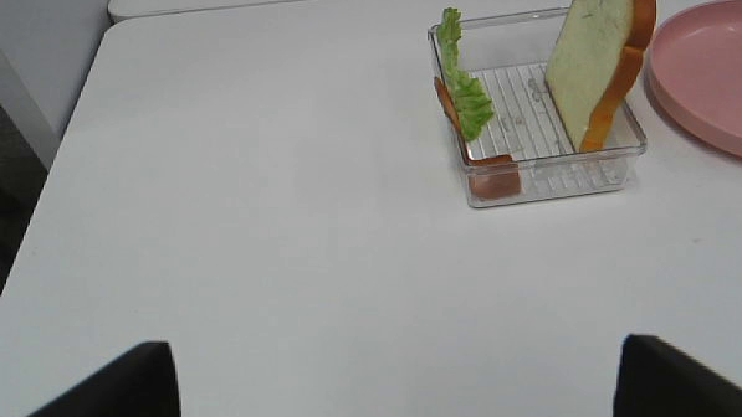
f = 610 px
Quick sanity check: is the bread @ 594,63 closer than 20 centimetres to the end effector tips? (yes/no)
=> No
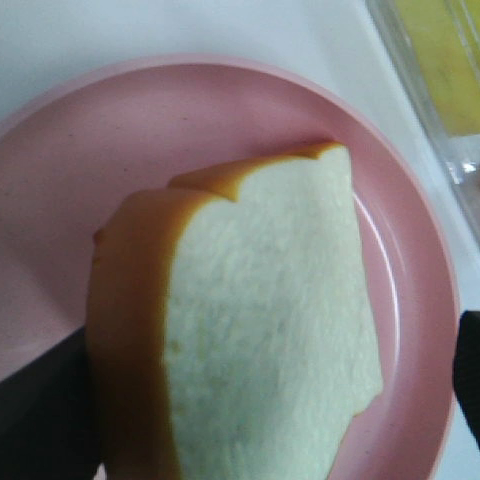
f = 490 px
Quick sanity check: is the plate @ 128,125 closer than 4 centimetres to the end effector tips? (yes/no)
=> No
